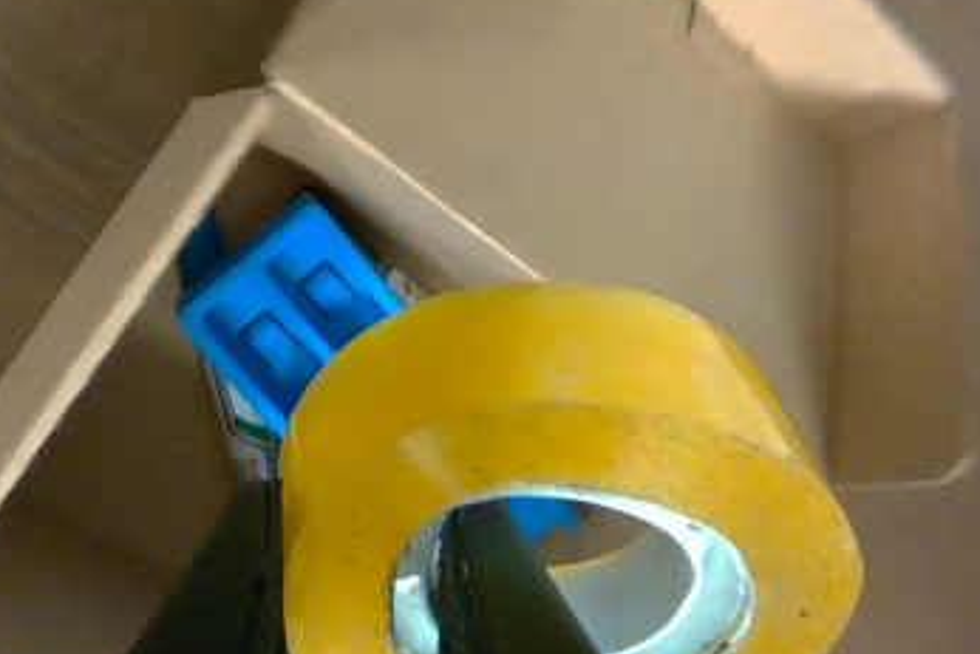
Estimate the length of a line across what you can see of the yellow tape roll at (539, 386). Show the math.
Real span ≈ 5.0 cm
Edge pixels: (284, 495), (828, 495)
Span in the image = 828 - 284 = 544 px
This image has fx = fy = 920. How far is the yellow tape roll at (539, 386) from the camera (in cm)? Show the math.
Distance = focal length * real span / span in the image = 920 * 5.0 / 544 = 8.5 cm
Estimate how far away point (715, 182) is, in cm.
27.2
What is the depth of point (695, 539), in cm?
9.4
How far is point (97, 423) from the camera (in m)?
0.285
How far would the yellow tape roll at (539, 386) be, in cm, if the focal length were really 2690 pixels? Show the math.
Distance = focal length * real span / span in the image = 2690 * 5.0 / 544 = 24.7 cm
